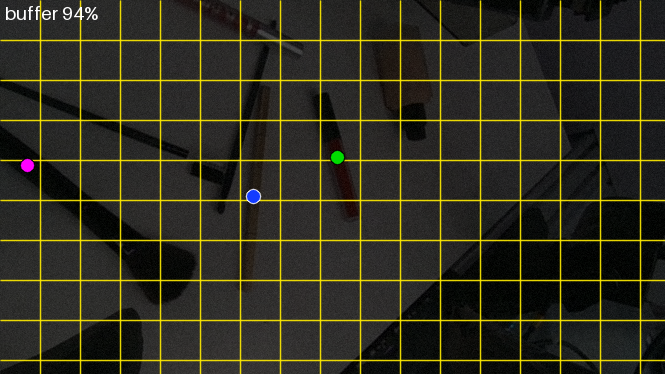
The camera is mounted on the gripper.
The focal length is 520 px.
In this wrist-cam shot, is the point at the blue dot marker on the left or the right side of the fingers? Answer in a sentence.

With the gripper as reference, the point at the blue dot marker sits to the left.

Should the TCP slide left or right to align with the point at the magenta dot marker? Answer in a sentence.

To bring the tool in line with the point at the magenta dot marker, nudge it left.

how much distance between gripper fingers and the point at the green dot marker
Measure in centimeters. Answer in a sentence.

Measured at the fingertips, my distance to the point at the green dot marker is 28.0 cm.

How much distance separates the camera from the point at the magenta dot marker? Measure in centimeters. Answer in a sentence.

The distance from the camera to the point at the magenta dot marker is 27.8 cm.

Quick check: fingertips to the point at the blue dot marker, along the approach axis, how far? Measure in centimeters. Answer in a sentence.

Only counting the approach direction, the point at the blue dot marker is forward of the fingertip plane by 18.5 cm.

